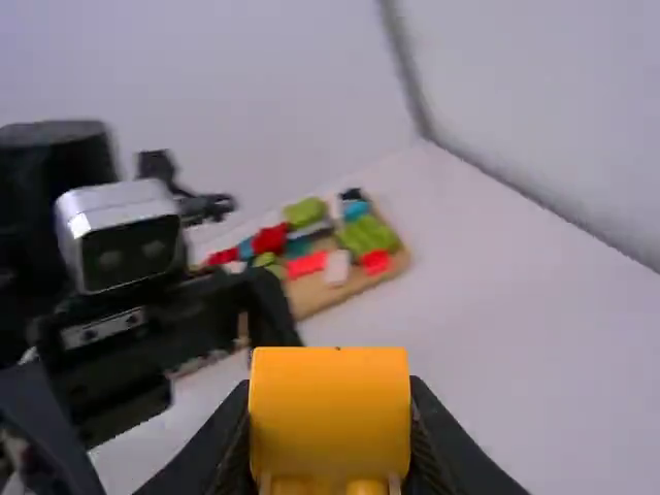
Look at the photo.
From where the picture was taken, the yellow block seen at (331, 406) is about 7.8 cm away.
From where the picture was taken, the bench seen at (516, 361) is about 34.5 cm away.
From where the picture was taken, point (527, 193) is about 56.3 cm away.
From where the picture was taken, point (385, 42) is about 73.3 cm away.
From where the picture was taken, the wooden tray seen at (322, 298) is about 51.4 cm away.
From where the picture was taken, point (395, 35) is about 73.1 cm away.
